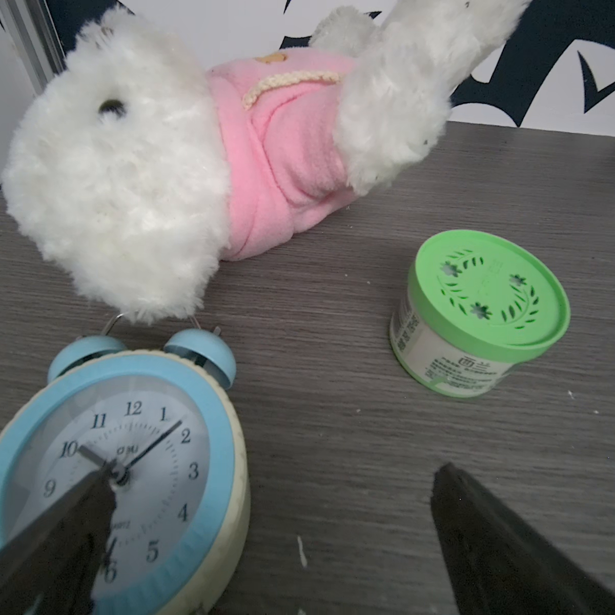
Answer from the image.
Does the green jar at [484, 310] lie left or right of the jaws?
right
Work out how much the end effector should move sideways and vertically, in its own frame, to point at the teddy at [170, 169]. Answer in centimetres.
4.1 to the left, 6.8 up
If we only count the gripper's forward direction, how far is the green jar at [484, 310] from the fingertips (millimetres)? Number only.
72
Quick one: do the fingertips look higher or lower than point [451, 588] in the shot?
higher
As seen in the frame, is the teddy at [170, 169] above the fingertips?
yes
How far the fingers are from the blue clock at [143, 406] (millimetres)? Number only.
55
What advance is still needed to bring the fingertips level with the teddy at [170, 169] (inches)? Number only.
3.4
